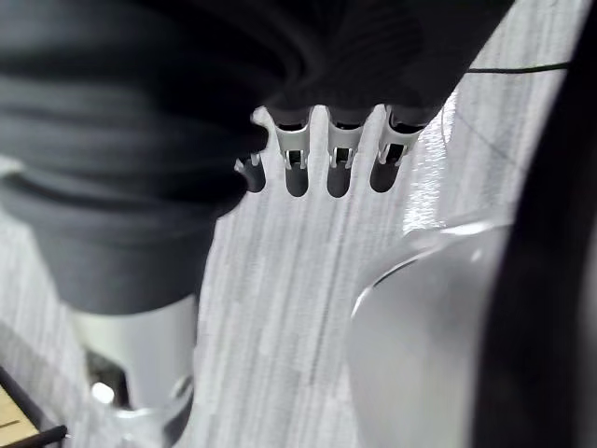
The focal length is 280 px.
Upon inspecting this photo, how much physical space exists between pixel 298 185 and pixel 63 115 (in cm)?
14.6

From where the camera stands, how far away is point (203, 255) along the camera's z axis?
6.6 centimetres

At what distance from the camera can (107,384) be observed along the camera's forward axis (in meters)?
0.062

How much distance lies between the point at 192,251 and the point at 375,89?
6.9cm

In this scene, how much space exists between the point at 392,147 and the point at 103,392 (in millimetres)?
141

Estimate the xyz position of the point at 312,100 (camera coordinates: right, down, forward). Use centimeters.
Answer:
(0.6, -4.2, 8.9)

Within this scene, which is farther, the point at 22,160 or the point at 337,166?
the point at 337,166

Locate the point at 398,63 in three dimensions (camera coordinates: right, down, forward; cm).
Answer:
(2.8, -4.4, 7.3)

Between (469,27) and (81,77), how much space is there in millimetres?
78

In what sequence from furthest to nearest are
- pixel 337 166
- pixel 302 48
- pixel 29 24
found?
pixel 337 166, pixel 302 48, pixel 29 24

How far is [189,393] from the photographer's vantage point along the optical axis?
76 millimetres

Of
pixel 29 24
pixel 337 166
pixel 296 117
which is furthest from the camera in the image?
pixel 337 166

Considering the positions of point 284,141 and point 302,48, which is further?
point 284,141

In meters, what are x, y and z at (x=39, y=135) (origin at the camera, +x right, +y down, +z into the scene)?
(-0.042, -0.016, 0.046)

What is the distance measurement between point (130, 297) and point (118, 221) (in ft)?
0.054

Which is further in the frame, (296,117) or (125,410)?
(296,117)

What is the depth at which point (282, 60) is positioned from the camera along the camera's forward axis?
0.061 metres

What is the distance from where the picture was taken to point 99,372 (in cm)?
6.1

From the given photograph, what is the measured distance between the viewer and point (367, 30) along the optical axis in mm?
63

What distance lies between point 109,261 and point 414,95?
9.4cm

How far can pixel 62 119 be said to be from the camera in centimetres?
4.5

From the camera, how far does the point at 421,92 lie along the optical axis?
0.086 metres

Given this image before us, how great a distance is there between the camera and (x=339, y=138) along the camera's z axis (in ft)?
0.463
